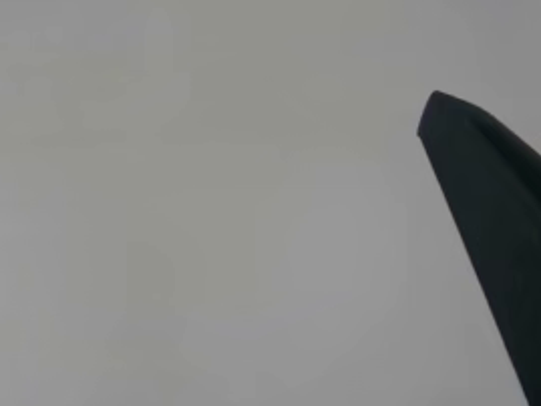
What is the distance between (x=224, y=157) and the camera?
1.050 feet

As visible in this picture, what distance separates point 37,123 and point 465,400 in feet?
0.725

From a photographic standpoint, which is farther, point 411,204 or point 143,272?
point 411,204

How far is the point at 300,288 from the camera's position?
278mm

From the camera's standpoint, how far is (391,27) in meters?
0.413

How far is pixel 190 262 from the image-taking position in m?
0.276

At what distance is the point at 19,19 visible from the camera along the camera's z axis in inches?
14.59

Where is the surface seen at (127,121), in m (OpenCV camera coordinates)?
(-0.073, -0.041, 0.326)

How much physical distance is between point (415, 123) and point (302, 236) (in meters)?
0.101

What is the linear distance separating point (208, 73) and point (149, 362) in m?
0.176

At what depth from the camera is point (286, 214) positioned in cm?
30.3

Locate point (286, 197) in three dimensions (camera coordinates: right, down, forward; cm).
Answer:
(0.6, -0.3, 30.8)

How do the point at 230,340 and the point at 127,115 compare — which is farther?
the point at 127,115

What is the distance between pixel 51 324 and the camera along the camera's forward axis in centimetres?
24.6

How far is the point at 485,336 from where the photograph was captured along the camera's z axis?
27.9 cm

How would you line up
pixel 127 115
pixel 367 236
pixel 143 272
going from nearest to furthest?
pixel 143 272 → pixel 367 236 → pixel 127 115

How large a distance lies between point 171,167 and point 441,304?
127 mm

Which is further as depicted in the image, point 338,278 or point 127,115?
point 127,115

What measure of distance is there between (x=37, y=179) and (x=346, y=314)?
0.147 m

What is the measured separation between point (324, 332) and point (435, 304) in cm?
4.8

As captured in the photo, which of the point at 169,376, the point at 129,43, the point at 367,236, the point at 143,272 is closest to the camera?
the point at 169,376

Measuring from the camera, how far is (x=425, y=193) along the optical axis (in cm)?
32.3

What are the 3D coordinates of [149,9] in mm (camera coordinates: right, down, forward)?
(-74, -121, 394)
